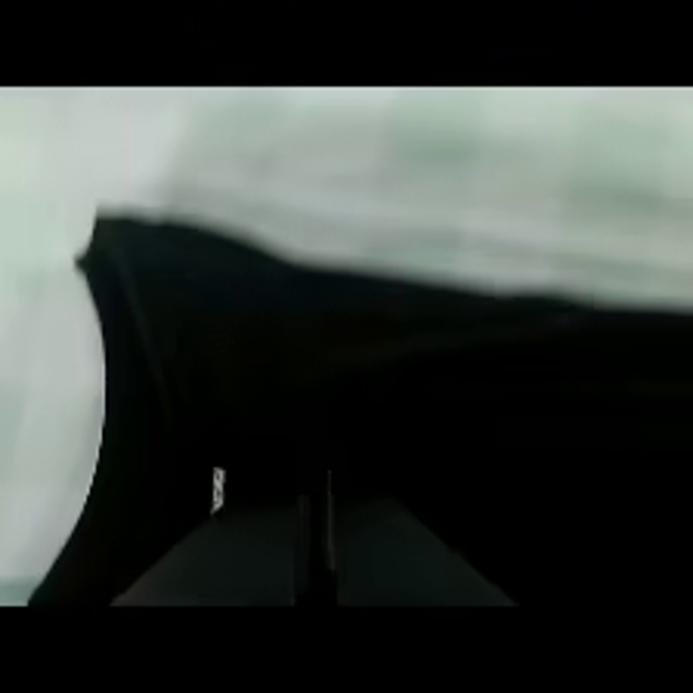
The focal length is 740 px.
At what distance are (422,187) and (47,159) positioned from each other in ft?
0.482

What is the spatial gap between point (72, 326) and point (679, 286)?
0.809 feet

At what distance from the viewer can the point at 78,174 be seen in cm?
28.8

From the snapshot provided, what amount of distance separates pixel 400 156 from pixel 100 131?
11.8 centimetres

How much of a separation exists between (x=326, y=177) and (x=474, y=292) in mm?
75

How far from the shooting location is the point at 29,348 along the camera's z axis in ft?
0.956

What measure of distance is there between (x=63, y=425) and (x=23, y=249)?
0.071m

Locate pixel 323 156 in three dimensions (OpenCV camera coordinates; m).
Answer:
(0.000, -0.080, 0.294)

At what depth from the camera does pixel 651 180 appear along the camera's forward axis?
30.5 centimetres

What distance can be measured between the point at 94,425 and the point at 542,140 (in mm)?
213

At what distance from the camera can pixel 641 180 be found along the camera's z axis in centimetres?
30.5

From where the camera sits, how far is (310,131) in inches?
11.53

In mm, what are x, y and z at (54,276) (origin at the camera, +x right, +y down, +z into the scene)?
(-105, -32, 291)

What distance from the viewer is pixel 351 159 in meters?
0.295

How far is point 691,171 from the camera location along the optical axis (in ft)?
1.006

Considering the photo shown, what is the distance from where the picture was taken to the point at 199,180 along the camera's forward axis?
0.955 ft

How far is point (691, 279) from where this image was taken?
0.304 metres

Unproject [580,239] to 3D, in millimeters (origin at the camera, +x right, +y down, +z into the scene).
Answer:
(105, -49, 303)
